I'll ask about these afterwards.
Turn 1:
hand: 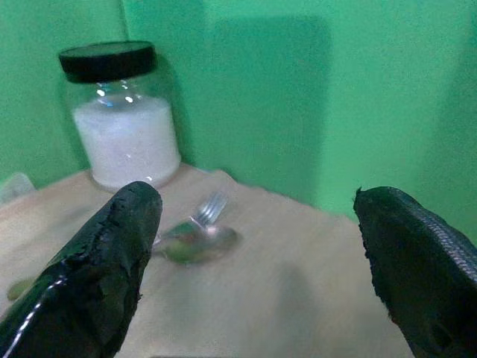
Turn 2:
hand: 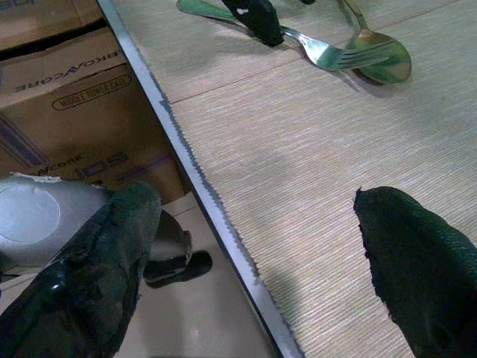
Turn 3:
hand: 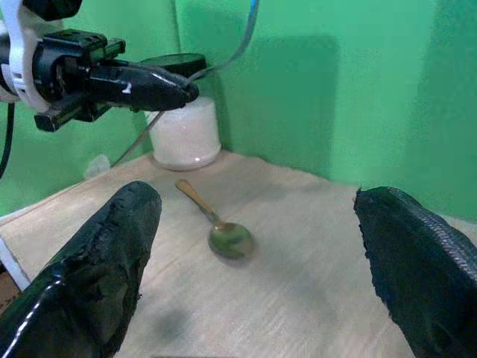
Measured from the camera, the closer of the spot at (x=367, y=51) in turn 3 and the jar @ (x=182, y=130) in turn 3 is the spot at (x=367, y=51) in turn 3.
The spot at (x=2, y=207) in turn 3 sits 40.3 cm from the camera.
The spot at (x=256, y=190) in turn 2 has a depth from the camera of 17.4 cm.
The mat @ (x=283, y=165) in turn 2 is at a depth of 18.3 cm.
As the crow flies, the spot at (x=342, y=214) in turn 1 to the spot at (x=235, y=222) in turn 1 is 10.7 cm.
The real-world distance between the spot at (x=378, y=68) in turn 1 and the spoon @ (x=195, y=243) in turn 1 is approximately 21.3 cm.
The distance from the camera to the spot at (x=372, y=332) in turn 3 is 22.5 cm.
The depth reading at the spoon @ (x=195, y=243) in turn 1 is 28.2 cm.
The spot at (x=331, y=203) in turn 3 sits 36.6 cm from the camera.
